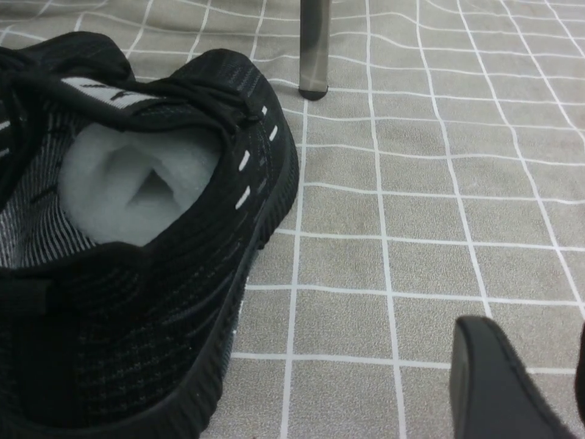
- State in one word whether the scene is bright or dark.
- Bright
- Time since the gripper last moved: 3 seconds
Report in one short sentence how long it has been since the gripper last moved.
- The gripper last moved 3 seconds ago.
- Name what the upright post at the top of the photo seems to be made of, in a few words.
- Metal, by the look of it
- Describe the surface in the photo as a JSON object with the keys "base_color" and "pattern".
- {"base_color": "grey-beige", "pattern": "grid of white lines"}
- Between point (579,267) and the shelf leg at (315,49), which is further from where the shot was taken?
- the shelf leg at (315,49)
